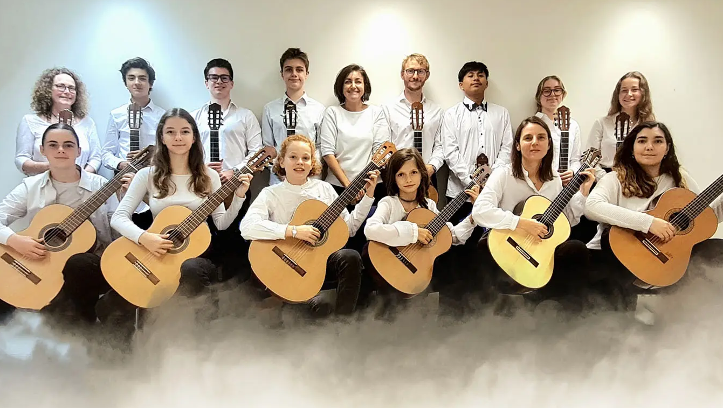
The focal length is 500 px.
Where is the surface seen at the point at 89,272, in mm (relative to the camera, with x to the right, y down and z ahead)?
(-1139, 286, 2091)

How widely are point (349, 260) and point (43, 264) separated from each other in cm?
127

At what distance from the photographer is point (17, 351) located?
7.01 ft

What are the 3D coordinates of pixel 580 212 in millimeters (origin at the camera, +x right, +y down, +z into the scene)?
(964, 37, 2193)

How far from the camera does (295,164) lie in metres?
2.20

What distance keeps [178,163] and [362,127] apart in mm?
842

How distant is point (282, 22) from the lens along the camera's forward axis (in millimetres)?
2340

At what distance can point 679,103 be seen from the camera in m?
2.30

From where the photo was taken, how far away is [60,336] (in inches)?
84.0

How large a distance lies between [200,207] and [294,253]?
1.48ft

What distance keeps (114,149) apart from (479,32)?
1763 mm

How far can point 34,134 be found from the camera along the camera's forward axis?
2.25 m

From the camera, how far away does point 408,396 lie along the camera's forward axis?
2149 millimetres

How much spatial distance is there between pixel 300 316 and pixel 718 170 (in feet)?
6.36

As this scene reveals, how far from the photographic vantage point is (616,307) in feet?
7.23

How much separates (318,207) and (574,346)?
129 centimetres

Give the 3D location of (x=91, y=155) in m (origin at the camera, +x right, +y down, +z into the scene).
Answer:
(-1.21, -0.22, 2.26)

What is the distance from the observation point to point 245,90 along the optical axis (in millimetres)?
2351
